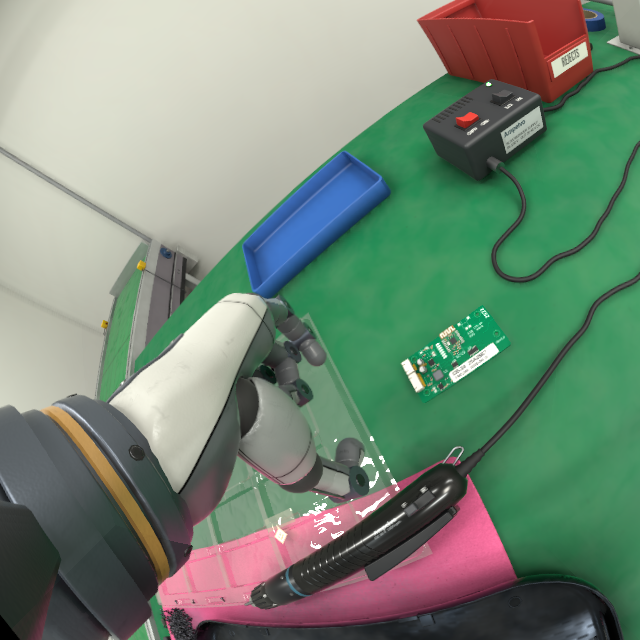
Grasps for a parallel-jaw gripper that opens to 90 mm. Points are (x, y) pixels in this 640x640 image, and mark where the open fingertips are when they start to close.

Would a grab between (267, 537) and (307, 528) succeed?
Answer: Yes

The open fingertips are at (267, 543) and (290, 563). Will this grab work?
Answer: No

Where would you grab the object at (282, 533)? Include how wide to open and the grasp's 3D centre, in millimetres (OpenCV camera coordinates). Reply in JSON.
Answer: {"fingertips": [[274, 524], [298, 543]], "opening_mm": 37, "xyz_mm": [-35, 222, 260]}

